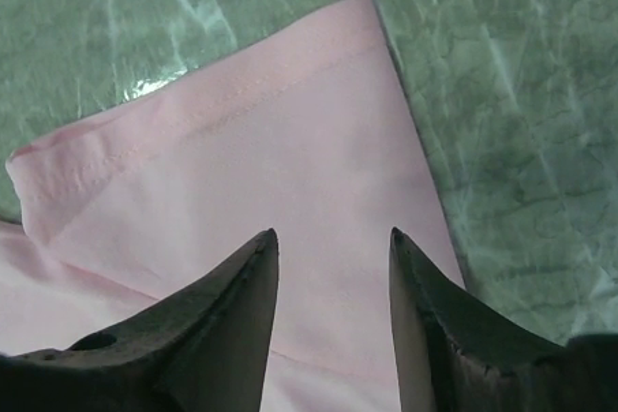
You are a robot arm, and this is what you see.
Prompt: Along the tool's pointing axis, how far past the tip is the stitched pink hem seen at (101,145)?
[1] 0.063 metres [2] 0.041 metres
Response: [1] 0.063 metres

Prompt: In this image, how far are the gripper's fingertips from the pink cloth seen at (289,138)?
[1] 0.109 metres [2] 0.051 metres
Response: [2] 0.051 metres

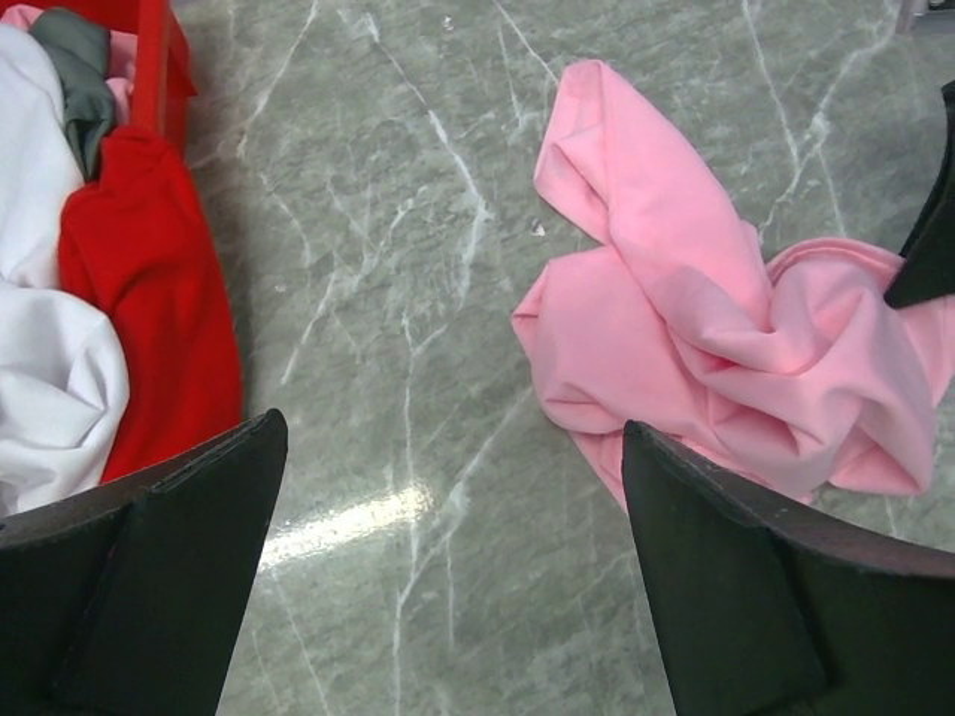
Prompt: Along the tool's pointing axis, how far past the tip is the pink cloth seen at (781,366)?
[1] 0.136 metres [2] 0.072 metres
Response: [2] 0.072 metres

